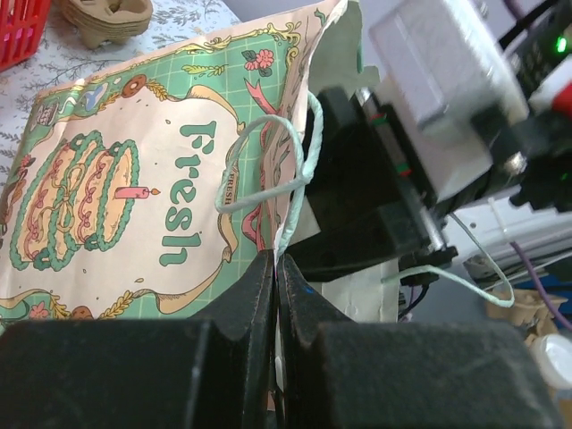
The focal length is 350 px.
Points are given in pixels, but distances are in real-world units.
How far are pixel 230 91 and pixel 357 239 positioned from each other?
0.366ft

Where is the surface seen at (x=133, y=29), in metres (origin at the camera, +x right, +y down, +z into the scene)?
(-0.180, -0.233, 0.430)

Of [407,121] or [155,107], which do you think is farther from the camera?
[155,107]

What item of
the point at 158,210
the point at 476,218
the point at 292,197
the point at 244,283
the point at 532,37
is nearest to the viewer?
the point at 244,283

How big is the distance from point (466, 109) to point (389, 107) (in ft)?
0.208

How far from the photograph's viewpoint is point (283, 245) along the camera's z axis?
12.8 cm

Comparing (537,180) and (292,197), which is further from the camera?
(537,180)

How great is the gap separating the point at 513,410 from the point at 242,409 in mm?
42

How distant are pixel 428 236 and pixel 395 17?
83 mm

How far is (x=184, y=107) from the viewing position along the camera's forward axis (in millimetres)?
210

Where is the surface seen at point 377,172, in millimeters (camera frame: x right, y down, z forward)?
(44, -21, 158)

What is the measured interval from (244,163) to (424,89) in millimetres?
99

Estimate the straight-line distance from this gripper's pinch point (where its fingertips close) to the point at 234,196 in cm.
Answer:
4.7

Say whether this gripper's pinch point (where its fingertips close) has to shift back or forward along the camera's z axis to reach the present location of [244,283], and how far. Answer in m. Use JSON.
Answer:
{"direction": "back", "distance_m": 0.046}

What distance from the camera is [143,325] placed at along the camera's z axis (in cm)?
3.3

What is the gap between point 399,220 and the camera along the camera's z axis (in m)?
0.145

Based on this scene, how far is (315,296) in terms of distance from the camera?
94 millimetres

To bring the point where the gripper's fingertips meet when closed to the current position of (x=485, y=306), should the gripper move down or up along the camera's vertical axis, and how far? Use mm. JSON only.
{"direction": "down", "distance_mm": 167}

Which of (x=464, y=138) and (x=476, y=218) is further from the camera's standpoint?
(x=476, y=218)

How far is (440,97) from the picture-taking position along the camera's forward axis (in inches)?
3.90

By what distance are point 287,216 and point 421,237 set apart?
58 millimetres

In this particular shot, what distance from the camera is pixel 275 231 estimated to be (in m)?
0.133

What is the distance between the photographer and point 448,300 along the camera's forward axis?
0.655 meters

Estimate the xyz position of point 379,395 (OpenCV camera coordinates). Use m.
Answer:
(0.008, 0.015, 0.029)

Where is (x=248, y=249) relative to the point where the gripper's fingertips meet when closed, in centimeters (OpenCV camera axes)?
(-1.4, -0.2, 2.3)

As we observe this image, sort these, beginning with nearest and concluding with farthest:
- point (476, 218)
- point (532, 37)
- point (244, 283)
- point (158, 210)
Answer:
1. point (244, 283)
2. point (532, 37)
3. point (158, 210)
4. point (476, 218)

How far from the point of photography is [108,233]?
0.216m
